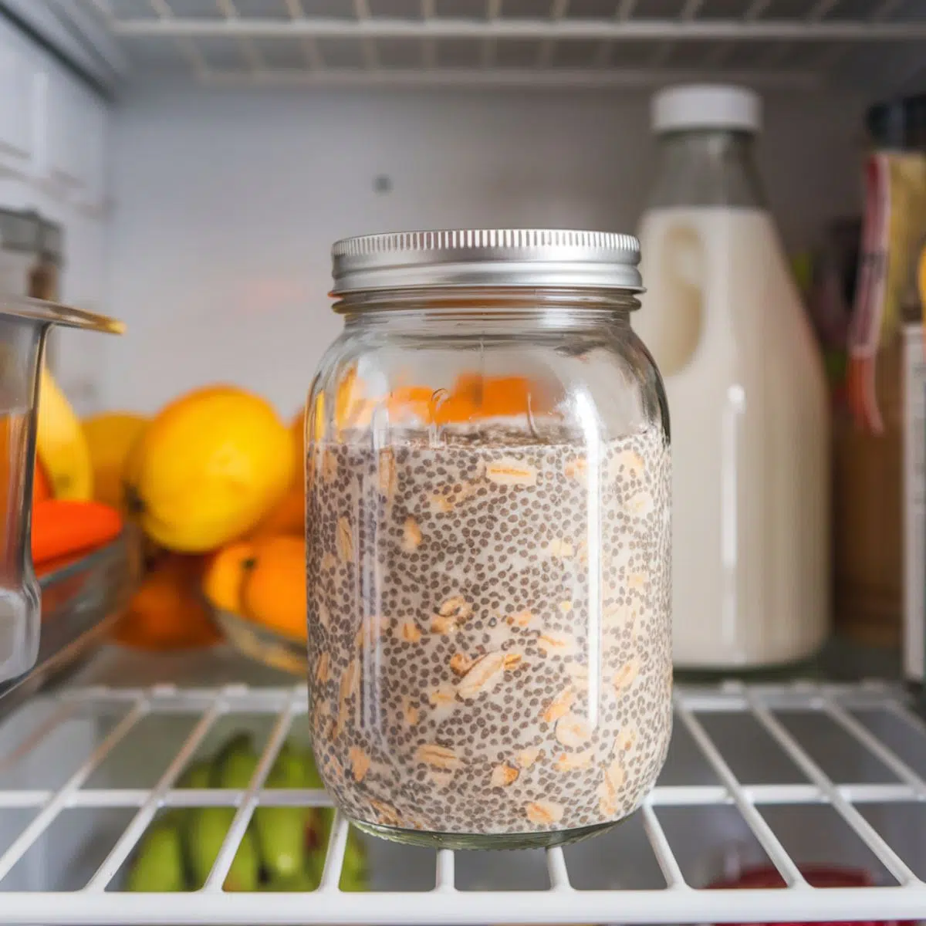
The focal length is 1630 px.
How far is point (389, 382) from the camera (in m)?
0.466
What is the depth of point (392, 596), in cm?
45.1
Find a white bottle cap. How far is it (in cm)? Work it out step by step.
Location: (707, 108)
Edge pixels: (652, 108), (761, 107)
Apparent size = √((761 - 652)² + (108 - 107)²) = 109 px
Actual size ≈ 4.1 cm
Distance = focal length · actual size / apparent size = 1630 · 4.1 / 109 = 61.3 cm
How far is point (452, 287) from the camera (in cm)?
45.0
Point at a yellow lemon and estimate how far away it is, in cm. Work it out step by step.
Location: (207, 469)
Edge pixels: (143, 528), (272, 410)
Apparent size = √((272 - 143)² + (528 - 410)²) = 175 px
Actual size ≈ 6.3 cm
Distance = focal length · actual size / apparent size = 1630 · 6.3 / 175 = 58.7 cm
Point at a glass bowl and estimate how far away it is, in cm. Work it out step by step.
Location: (264, 643)
Edge pixels: (213, 612), (307, 667)
Apparent size = √((307 - 213)² + (667 - 612)²) = 109 px
Actual size ≈ 3.9 cm
Distance = focal length · actual size / apparent size = 1630 · 3.9 / 109 = 58.3 cm
